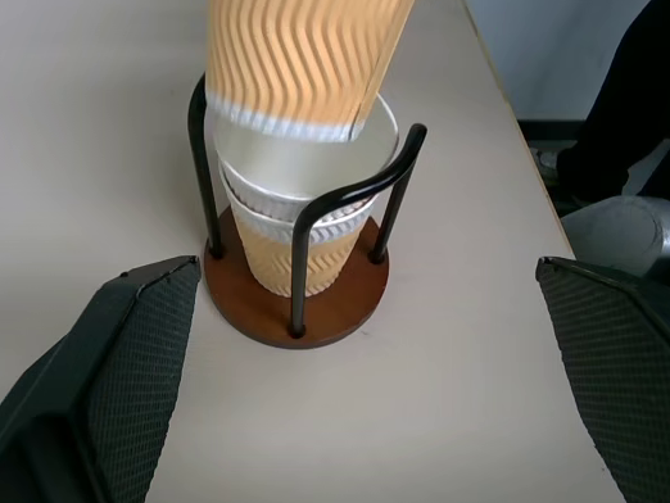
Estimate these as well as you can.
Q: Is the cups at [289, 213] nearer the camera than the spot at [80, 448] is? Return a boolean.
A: false
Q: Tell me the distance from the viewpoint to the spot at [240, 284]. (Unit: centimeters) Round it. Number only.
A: 27
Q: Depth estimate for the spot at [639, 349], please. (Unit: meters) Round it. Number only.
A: 0.07
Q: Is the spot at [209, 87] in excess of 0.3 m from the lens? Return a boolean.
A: false
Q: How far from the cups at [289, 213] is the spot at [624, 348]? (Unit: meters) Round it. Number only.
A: 0.13
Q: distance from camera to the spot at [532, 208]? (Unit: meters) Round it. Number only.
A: 0.34
